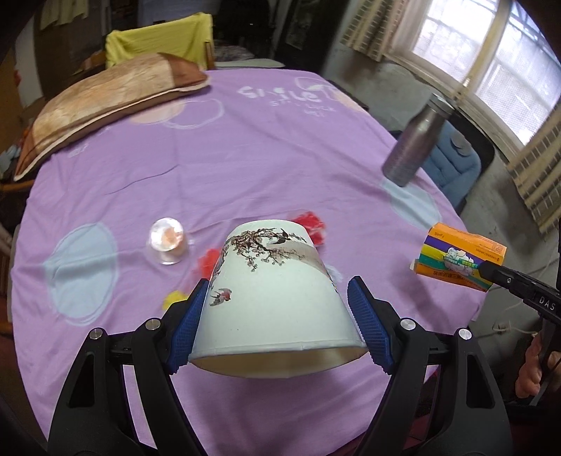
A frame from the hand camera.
closest to cam between the spot at <264, 275> and the spot at <159, 166>?
The spot at <264, 275>

Quick one: depth of the spot at <434, 212>?
~386 mm

Where along the depth axis is the spot at <327, 326>, counting from the camera?
~76 mm

Which is closer to the camera if you compare the spot at <278, 45> and the spot at <235, 279>?
The spot at <235, 279>

From this vantage point, how far off is the spot at <218, 102>?
~463 mm

